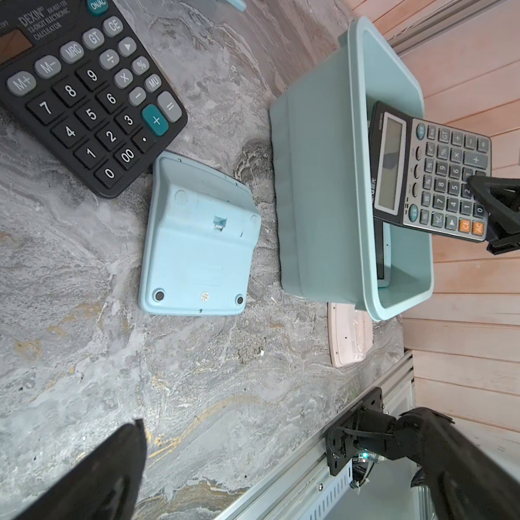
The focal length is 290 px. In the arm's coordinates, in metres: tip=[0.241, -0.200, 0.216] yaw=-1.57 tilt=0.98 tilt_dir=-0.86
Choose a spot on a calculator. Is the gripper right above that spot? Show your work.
Calculator: pixel (427, 157)
Spot straight below the gripper: (91, 354)
Offset right in the image ≈ 0.309 m
Offset up in the image ≈ 0.204 m
Image right, in the arm's axes = (cos(yaw), sin(yaw)) = (cos(-1.57), sin(-1.57)) = (0.001, -1.000)
Image up, in the arm's axes = (-sin(yaw), cos(yaw)) = (1.000, 0.001)
Move = offset right · image right + offset up · image up = 0.309 · (0.001, -1.000) + 0.204 · (1.000, 0.001) = (0.204, -0.309) m
Goal = tip + move = (0.241, -0.200) + (0.204, -0.309) = (0.445, -0.509) m
Length of the move = √(0.204² + (-0.309)²) = 0.370 m
Lined up (within 0.02 m)? 0.370 ≥ 0.02, so no
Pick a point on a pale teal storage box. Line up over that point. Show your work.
Pale teal storage box: pixel (320, 112)
Spot straight below the gripper: (91, 354)
Offset right in the image ≈ 0.175 m
Offset up in the image ≈ 0.228 m
Image right, in the arm's axes = (cos(yaw), sin(yaw)) = (cos(-1.57), sin(-1.57)) = (0.001, -1.000)
Image up, in the arm's axes = (-sin(yaw), cos(yaw)) = (1.000, 0.001)
Move = offset right · image right + offset up · image up = 0.175 · (0.001, -1.000) + 0.228 · (1.000, 0.001) = (0.228, -0.175) m
Goal = tip + move = (0.241, -0.200) + (0.228, -0.175) = (0.469, -0.375) m
Length of the move = √(0.228² + (-0.175)²) = 0.287 m
Lined up before moving (within 0.02 m)? 0.287 ≥ 0.02, so no
